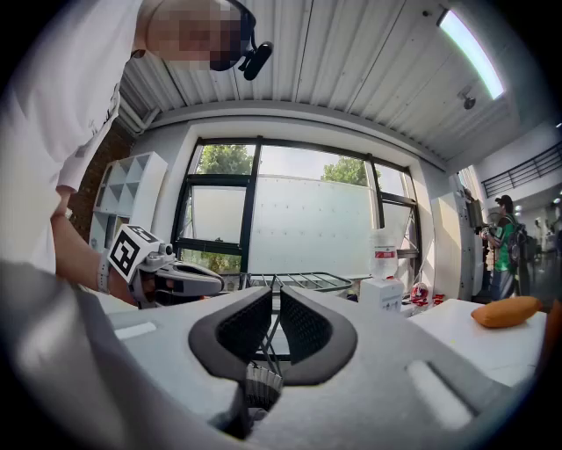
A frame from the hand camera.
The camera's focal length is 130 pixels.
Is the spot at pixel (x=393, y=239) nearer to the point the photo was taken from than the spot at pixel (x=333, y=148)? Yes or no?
Yes
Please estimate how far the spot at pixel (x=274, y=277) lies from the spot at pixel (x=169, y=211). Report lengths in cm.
138cm
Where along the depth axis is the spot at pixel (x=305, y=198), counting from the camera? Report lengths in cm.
159cm
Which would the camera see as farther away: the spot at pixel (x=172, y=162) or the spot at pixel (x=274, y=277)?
The spot at pixel (x=172, y=162)
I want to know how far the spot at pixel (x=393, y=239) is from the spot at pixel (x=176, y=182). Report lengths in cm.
233cm
